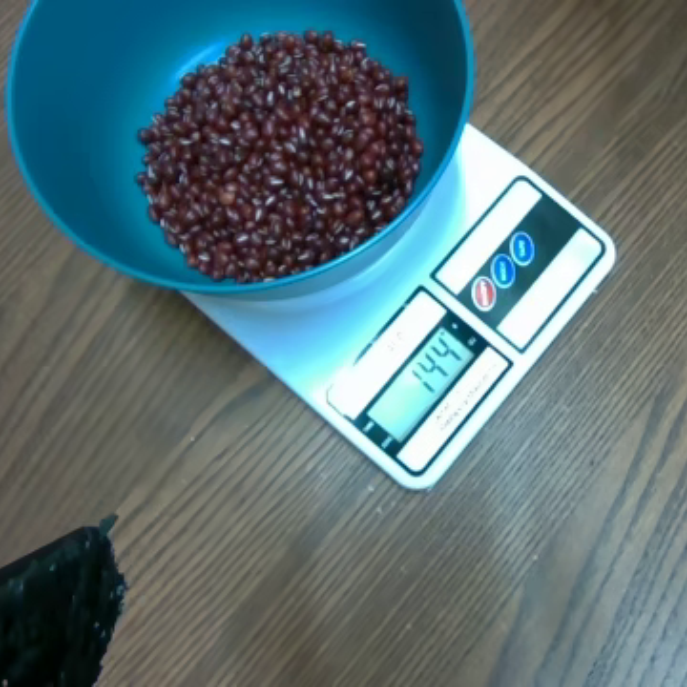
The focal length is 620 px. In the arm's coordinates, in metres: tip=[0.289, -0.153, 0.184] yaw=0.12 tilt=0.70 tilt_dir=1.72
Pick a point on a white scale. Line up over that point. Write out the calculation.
White scale: at (405, 350)
Spot straight below the gripper: (430, 523)
Error right in the image ≈ -0.011 m
Error up in the image ≈ 0.076 m
Image right, in the arm's axes = (cos(yaw), sin(yaw)) = (cos(0.12), sin(0.12)) = (0.993, 0.120)
Image up, in the arm's axes = (-sin(yaw), cos(yaw)) = (-0.120, 0.993)
Move = error right × image right + error up × image up = -0.011 × (0.993, 0.120) + 0.076 × (-0.120, 0.993) = (-0.020, 0.074) m
Target = tip + move = (0.289, -0.153) + (-0.020, 0.074) = (0.269, -0.079) m
Length of the move = √((-0.020)² + 0.074²) = 0.077 m
Lined up already (within 0.02 m)? 0.077 ≥ 0.02, so no
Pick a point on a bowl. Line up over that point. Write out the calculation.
Bowl: at (104, 54)
Spot straight below the gripper: (430, 523)
Error right in the image ≈ -0.135 m
Error up in the image ≈ 0.190 m
Image right, in the arm's axes = (cos(yaw), sin(yaw)) = (cos(0.12), sin(0.12)) = (0.993, 0.120)
Image up, in the arm's axes = (-sin(yaw), cos(yaw)) = (-0.120, 0.993)
Move = error right × image right + error up × image up = -0.135 × (0.993, 0.120) + 0.190 × (-0.120, 0.993) = (-0.157, 0.172) m
Target = tip + move = (0.289, -0.153) + (-0.157, 0.172) = (0.132, 0.019) m
Length of the move = √((-0.157)² + 0.172²) = 0.233 m
Lined up already (within 0.02 m)? 0.233 ≥ 0.02, so no
